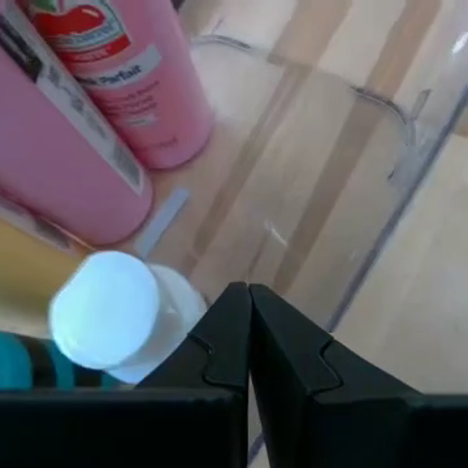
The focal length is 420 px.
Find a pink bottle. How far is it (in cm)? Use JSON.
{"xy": [118, 43], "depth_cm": 13.9}
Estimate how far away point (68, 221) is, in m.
0.184
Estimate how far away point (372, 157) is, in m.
0.200
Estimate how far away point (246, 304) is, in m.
0.090
